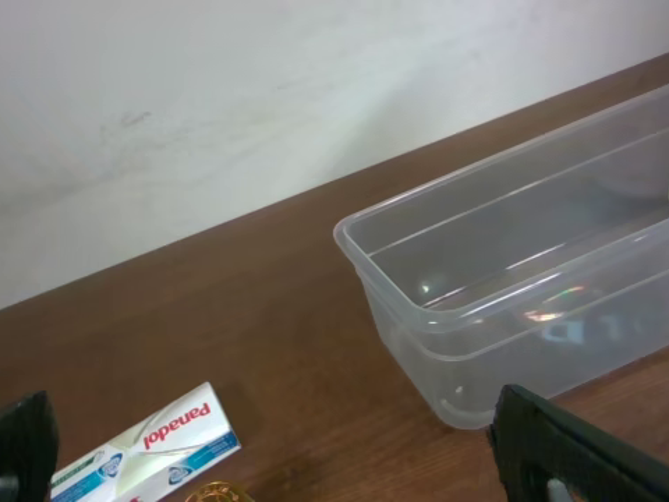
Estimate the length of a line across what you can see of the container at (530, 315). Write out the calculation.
Physical size ≈ 15.1 cm
Edge pixels: (518, 146), (612, 368)
Size in the image = √((612 - 518)² + (368 - 146)²) = 241 px
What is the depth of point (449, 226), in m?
0.312
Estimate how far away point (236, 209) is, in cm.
62.8
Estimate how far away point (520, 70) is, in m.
0.622
